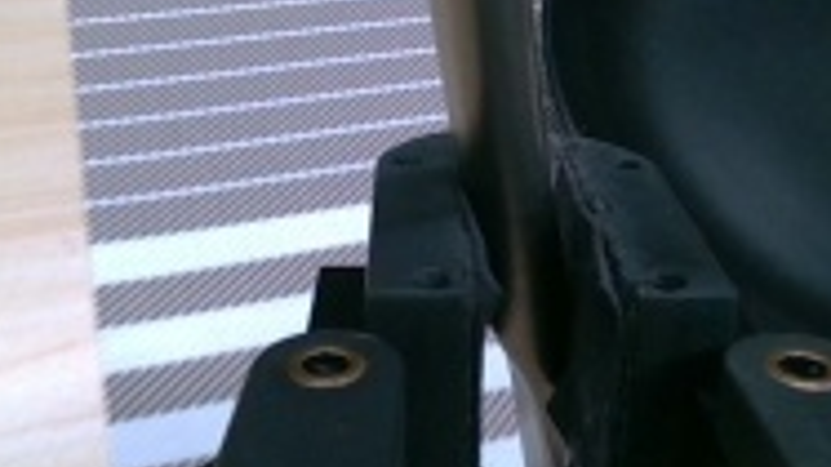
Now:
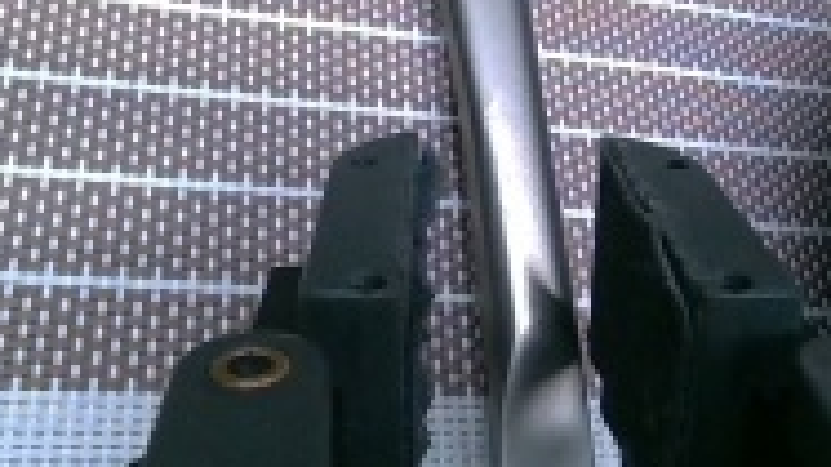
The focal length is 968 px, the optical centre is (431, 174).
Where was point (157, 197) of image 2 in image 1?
[233, 153]
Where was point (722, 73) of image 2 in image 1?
hidden
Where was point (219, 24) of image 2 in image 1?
[240, 79]
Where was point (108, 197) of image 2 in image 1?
[213, 158]
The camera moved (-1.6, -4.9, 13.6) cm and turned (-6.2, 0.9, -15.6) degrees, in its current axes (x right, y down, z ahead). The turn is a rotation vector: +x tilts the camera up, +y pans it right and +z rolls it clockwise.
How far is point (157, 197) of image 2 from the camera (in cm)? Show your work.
Match in image 1: (233, 153)
Lens distortion: small
Without the rotation = (233, 153) rotated by (6.2, -0.9, 15.6) degrees = (242, -7)
Shift in y = -7 - 197 = -204 px
Pixels from centre = -7 - 174 = -181 px
Depth = (focal length * move down - pixels from centre * move ahead) / shift = (968 * (-4.9) - (-181) * 13.6) / (-204) = (-4743.2 - (-2461.6)) / (-204) = -2281.6 / (-204) = 11.2 cm
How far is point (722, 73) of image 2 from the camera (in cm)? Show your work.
Match in image 1: hidden, so can't triangulate
Depth by eye ≈ 15.0 cm
